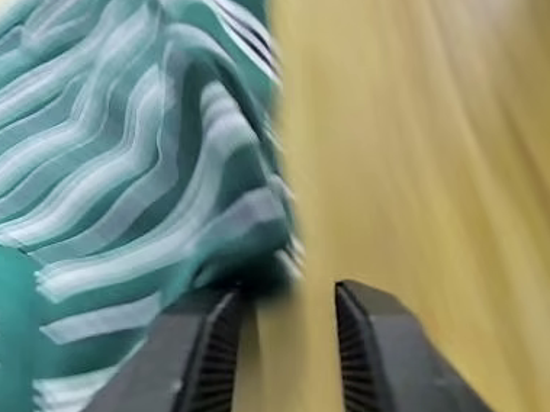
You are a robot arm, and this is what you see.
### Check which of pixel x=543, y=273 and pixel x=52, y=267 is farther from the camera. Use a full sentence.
Of pixel x=543, y=273 and pixel x=52, y=267, the one farther from the camera is pixel x=52, y=267.

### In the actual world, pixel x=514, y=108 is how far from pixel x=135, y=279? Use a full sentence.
The Euclidean distance from pixel x=514, y=108 to pixel x=135, y=279 measures 0.114 m.

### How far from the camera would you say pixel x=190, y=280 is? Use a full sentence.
From the viewpoint of this photo, pixel x=190, y=280 is 0.107 m away.

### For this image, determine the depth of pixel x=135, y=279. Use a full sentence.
From the viewpoint of this photo, pixel x=135, y=279 is 0.119 m away.

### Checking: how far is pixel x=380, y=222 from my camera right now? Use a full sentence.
Pixel x=380, y=222 has a depth from the camera of 0.122 m.

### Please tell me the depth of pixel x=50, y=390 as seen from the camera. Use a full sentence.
Seen from the camera, pixel x=50, y=390 lies at a depth of 0.118 m.

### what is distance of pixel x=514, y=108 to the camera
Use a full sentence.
Pixel x=514, y=108 lies at roughly 0.122 m from the camera.

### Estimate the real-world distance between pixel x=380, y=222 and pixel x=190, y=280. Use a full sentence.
Pixel x=380, y=222 and pixel x=190, y=280 are 0.054 m apart.

